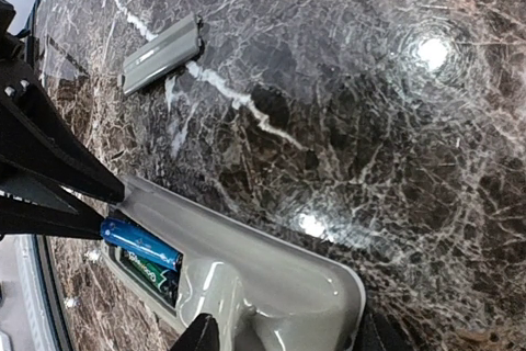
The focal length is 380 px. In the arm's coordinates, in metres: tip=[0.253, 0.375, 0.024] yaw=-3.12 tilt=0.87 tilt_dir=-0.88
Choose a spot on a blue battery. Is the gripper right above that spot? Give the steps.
Blue battery: pixel (118, 233)
Going straight down, the gripper lands at: (291, 332)
Gap right in the picture: about -0.077 m
Gap up in the picture: about 0.024 m
Picture right, in the arm's axes = (cos(yaw), sin(yaw)) = (cos(-3.12), sin(-3.12)) = (-1.000, -0.022)
Picture up, in the arm's axes = (-sin(yaw), cos(yaw)) = (0.022, -1.000)
Move = gap right * picture right + gap up * picture up = -0.077 * (-1.000, -0.022) + 0.024 * (0.022, -1.000) = (0.078, -0.022) m
Goal = tip + move = (0.253, 0.375) + (0.078, -0.022) = (0.331, 0.353) m
Length of the move = sqrt(0.078^2 + (-0.022)^2) = 0.081 m
Lined up (within 0.02 m)? 0.081 >= 0.02, so no
